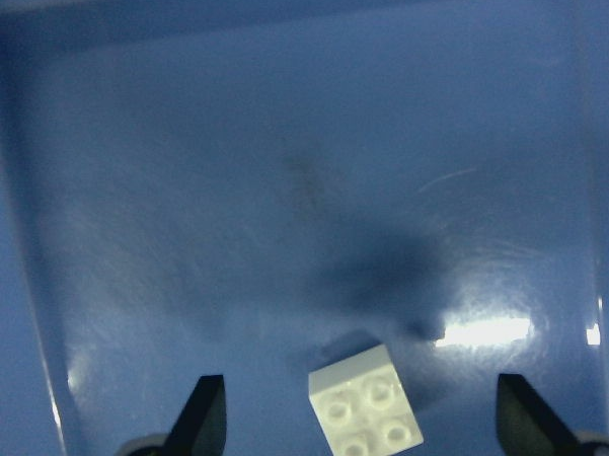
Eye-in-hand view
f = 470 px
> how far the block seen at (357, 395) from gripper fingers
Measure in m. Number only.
0.009
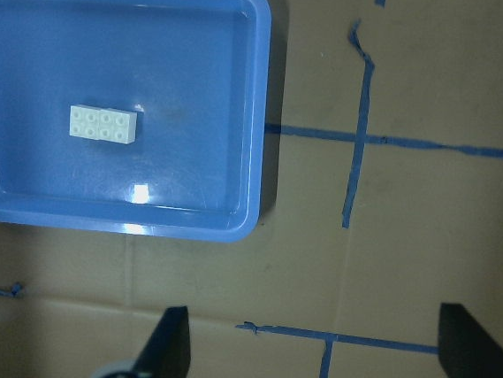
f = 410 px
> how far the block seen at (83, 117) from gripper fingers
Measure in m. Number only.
0.367
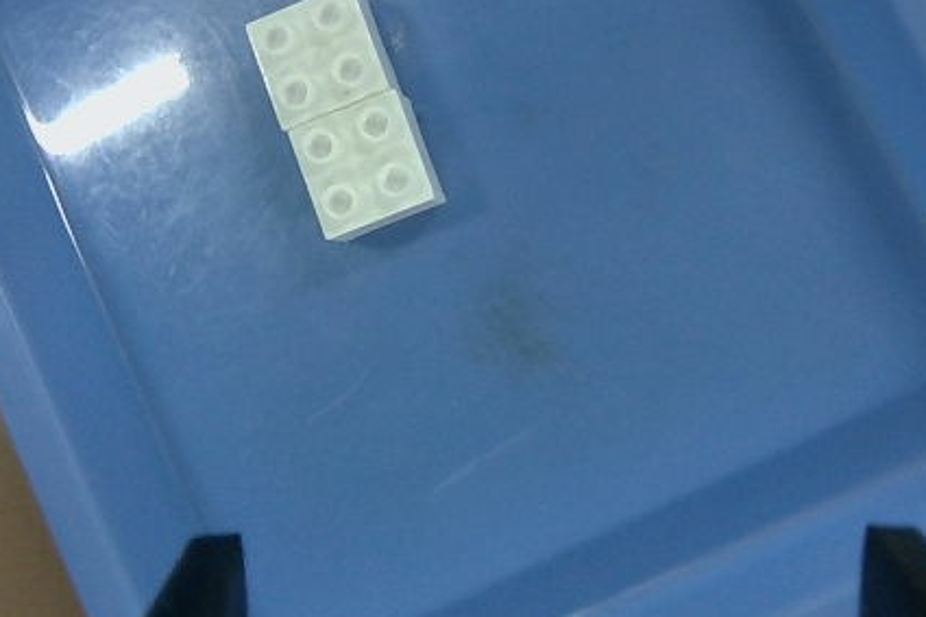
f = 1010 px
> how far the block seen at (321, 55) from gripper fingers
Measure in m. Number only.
0.158
